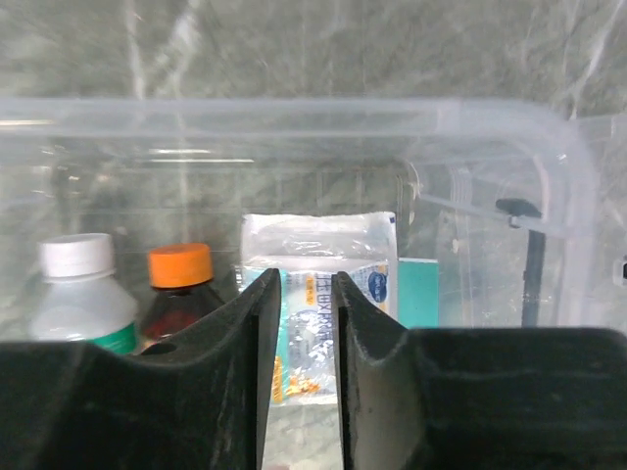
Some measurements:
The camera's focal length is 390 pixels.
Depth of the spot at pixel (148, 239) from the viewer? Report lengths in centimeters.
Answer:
21.1 centimeters
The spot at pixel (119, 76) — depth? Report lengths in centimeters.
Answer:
19.7 centimeters
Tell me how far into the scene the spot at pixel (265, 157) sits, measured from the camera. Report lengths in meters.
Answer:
0.208 meters
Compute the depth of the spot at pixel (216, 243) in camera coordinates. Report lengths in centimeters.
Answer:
21.4 centimeters
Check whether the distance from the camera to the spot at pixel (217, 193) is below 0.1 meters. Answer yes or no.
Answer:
no
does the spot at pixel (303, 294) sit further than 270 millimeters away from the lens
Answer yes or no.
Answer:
no
